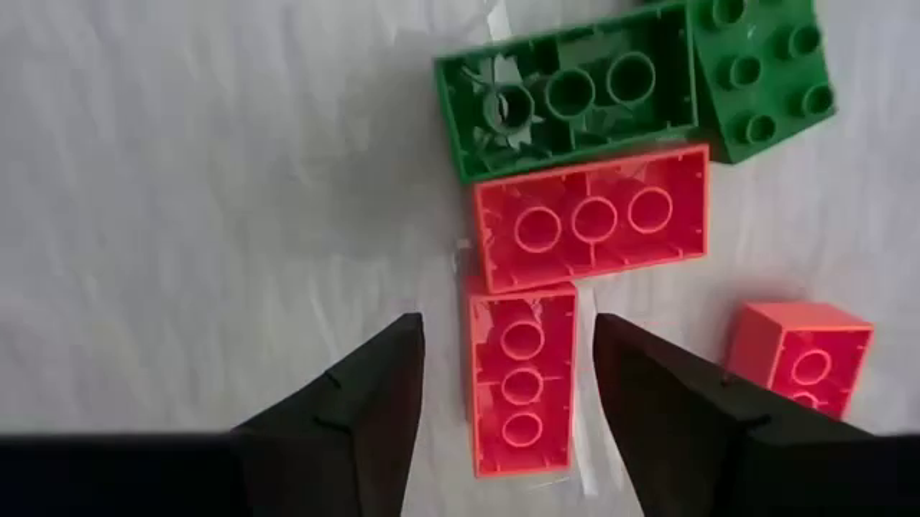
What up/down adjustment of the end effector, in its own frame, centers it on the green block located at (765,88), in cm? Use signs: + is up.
5.5

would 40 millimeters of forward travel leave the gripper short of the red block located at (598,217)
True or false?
False.

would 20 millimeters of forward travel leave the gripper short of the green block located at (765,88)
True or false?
True.

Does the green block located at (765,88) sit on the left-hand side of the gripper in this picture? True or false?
False.

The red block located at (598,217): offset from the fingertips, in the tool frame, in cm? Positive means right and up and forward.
(2.6, 2.2, 2.5)

